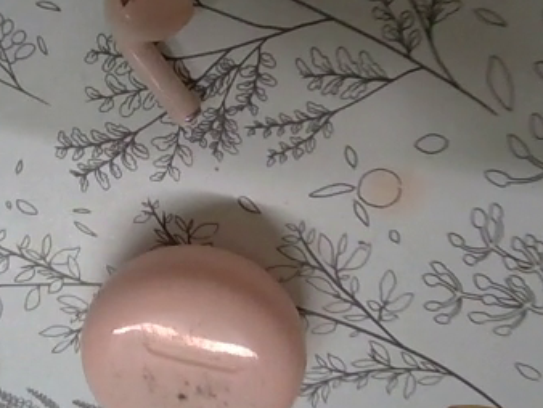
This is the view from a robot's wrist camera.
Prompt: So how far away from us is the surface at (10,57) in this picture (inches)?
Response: 4.9 inches.

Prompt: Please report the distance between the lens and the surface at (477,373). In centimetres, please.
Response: 15.4 centimetres.

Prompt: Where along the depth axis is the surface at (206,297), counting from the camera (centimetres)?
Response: 12.6 centimetres.

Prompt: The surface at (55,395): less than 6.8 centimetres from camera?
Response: No.

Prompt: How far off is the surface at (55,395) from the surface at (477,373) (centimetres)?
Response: 10.4 centimetres.

